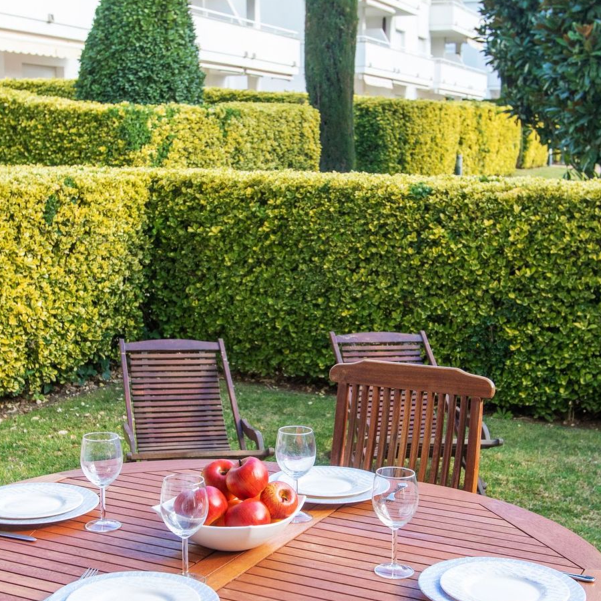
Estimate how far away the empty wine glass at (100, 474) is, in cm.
282.6
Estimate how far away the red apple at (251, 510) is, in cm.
260.7
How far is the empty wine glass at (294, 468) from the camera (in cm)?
295.9
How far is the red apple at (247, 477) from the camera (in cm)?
267.4
